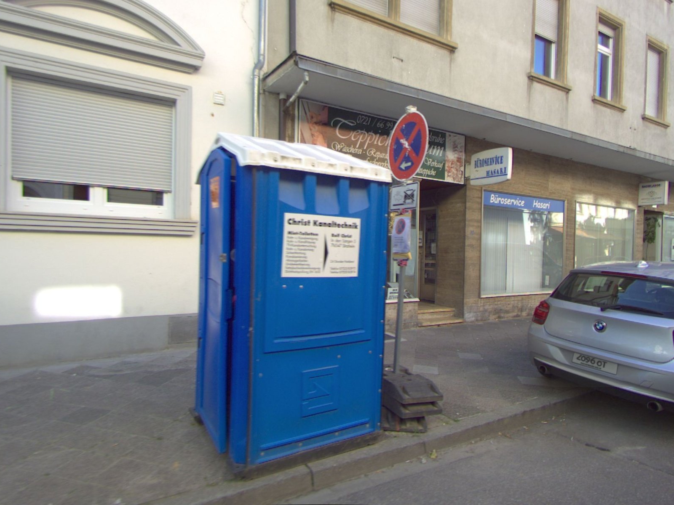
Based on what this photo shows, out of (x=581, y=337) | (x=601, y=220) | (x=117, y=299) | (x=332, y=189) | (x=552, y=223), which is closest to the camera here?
(x=332, y=189)

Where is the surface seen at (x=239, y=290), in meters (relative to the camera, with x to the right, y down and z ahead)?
(-0.62, 0.23, 2.62)

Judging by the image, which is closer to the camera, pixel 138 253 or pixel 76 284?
pixel 76 284

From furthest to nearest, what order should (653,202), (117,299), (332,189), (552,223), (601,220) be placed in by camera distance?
(653,202) > (601,220) > (552,223) > (117,299) > (332,189)

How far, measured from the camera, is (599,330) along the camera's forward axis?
13.0 feet

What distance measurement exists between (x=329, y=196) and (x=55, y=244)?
3.61 m

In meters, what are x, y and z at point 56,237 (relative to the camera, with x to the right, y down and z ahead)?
(-3.21, -0.16, 4.62)

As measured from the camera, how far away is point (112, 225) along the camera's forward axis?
193 inches

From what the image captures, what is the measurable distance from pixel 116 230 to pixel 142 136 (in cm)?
122

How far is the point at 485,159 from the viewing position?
7669 mm

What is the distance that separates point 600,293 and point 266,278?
335cm

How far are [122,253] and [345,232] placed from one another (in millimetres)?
3423

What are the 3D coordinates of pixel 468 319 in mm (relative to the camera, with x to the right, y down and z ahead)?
(2520, 1241, 8063)

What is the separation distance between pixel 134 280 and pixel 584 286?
5169 millimetres

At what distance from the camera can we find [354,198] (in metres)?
3.02

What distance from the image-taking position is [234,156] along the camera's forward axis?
250cm

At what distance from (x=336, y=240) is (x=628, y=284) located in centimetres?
417

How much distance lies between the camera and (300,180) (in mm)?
2741

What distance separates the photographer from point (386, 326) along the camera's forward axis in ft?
23.4

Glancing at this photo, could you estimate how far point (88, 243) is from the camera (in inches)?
189

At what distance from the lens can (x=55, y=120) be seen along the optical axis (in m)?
4.80

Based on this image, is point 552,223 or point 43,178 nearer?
point 43,178

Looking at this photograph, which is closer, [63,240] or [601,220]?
[63,240]
